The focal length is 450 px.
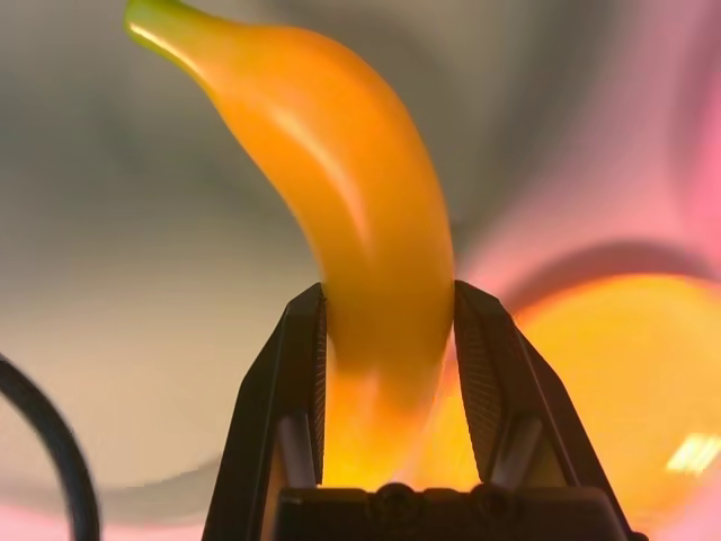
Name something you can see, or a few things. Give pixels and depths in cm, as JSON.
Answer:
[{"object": "banana", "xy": [339, 192], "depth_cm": 10.3}]

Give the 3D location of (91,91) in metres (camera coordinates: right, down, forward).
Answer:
(-0.084, -0.057, 0.141)

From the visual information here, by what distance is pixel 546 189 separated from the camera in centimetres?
17.5

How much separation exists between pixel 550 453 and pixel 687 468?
23.6 cm

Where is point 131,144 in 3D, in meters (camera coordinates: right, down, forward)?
(-0.075, -0.042, 0.149)

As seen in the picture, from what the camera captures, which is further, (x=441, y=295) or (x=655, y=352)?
(x=655, y=352)

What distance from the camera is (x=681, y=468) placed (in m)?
0.241

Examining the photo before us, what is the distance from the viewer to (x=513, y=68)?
15.7cm

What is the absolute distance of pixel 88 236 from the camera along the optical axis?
0.158 meters

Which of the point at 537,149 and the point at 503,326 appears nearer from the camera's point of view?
the point at 503,326

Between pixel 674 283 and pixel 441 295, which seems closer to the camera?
pixel 441 295

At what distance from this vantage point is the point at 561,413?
8.2cm

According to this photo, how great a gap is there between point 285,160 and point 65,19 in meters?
0.092

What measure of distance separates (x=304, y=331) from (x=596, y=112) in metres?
0.139

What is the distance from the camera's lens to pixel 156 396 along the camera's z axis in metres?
0.183

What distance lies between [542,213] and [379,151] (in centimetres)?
10.4

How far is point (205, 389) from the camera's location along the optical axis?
186 millimetres

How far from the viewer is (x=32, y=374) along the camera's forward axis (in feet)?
0.565
